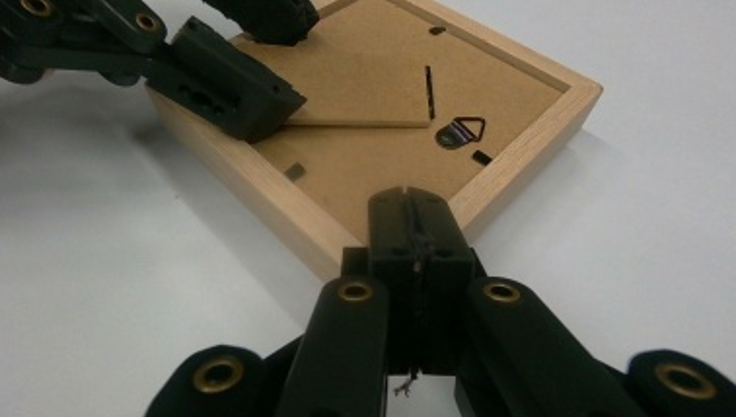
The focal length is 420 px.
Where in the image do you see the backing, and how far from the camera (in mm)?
<359, 119>, 143 mm
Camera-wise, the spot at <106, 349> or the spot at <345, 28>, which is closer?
For the spot at <106, 349> versus the spot at <345, 28>, closer to the camera is the spot at <106, 349>.
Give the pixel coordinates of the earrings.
I can't see the earrings here.
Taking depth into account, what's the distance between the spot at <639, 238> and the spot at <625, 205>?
The real-world distance between the spot at <639, 238> and the spot at <625, 205> is approximately 15 mm.
